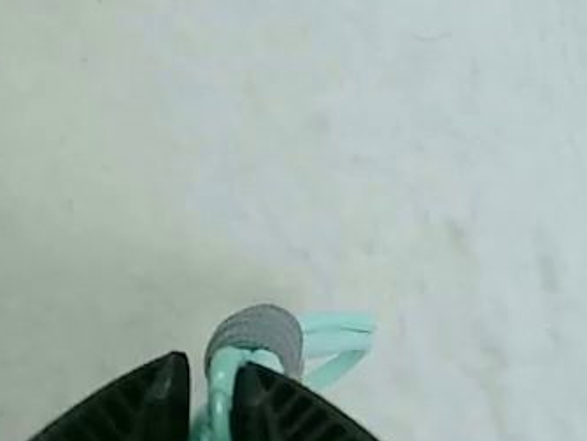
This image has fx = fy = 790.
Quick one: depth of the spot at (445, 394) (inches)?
11.2 in
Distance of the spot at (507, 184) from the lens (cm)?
28.9 cm
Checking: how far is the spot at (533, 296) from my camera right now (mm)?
285 mm
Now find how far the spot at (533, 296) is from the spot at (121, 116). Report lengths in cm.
16.7 cm
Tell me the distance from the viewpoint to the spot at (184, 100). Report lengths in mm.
304 mm
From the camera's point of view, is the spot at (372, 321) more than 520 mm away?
no
